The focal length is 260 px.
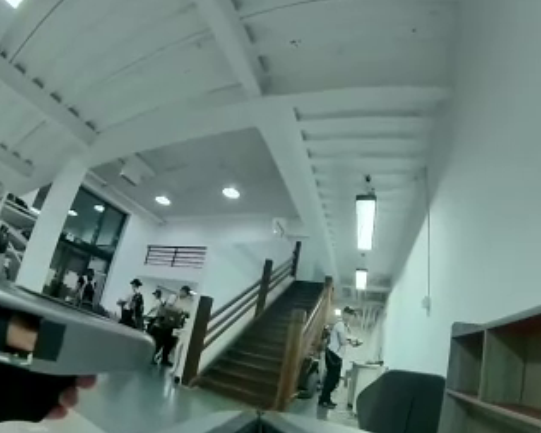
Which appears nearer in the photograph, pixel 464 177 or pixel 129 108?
pixel 464 177

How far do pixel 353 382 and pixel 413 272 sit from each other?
202.2 cm

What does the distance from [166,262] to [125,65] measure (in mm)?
4896

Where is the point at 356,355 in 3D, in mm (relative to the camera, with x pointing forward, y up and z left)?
(4148, -2504, -1652)

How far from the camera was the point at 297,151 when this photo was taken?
2267mm

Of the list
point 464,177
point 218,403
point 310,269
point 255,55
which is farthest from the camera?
point 310,269

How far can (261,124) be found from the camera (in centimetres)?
199.4

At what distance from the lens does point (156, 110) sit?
7.396ft

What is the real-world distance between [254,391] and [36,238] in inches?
123.93

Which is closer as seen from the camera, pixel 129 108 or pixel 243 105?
pixel 243 105

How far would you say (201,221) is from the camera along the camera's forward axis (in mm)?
6268

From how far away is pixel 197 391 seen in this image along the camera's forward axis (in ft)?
8.810

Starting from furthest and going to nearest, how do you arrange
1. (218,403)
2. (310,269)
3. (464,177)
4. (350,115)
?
(310,269) → (218,403) → (350,115) → (464,177)

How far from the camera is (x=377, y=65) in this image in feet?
5.191

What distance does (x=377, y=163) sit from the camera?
2405mm

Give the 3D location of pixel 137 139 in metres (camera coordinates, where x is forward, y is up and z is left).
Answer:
(2.301, 0.763, 1.212)

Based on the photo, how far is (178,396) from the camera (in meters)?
2.293

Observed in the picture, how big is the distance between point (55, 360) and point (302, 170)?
2455mm

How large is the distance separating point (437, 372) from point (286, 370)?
1.874m

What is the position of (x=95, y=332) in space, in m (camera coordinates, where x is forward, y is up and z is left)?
(0.107, -0.055, 0.092)

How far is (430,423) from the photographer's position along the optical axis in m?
0.740

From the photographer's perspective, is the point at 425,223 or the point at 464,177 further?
the point at 425,223

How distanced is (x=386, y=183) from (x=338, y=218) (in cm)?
93.4
